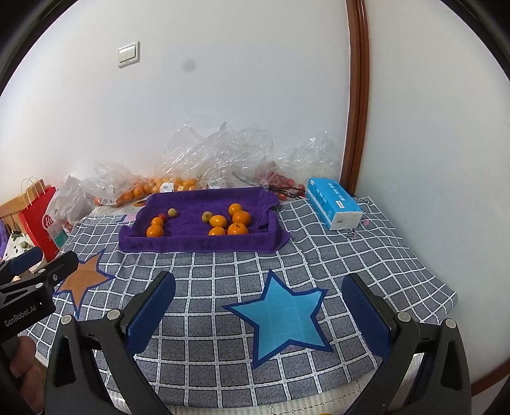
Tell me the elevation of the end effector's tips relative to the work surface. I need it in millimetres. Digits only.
174
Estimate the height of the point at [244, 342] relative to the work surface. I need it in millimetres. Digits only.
0
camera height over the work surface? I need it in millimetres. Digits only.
280
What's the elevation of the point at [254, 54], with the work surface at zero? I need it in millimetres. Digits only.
419
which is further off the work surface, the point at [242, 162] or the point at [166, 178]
point at [242, 162]
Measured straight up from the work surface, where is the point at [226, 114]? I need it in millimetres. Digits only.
212
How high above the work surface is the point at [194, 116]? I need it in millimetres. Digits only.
216
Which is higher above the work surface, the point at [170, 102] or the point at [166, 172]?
point at [170, 102]
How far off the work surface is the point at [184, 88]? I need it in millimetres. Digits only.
318
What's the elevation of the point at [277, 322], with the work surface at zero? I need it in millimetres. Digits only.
0
